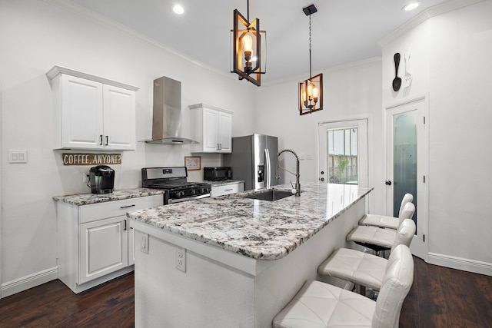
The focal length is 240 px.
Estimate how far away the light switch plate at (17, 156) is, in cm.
229.4
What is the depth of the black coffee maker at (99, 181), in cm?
261.7
